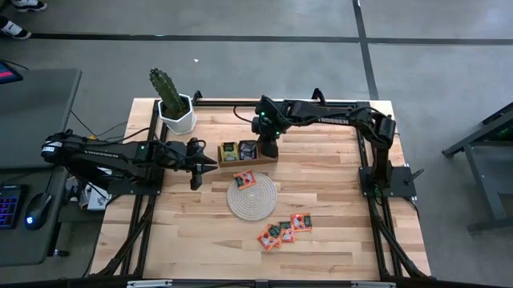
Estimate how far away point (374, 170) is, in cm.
89.9
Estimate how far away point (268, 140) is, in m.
0.917
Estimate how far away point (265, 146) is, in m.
0.876
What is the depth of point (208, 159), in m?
0.896
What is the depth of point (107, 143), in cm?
74.3
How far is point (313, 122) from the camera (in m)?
0.775
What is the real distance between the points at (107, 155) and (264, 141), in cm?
49.7
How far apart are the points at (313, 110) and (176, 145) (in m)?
0.415
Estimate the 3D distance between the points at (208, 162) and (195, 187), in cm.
12.1
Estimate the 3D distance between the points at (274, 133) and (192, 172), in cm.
30.5
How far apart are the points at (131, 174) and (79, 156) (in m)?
0.162
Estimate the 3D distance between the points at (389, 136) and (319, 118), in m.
0.195
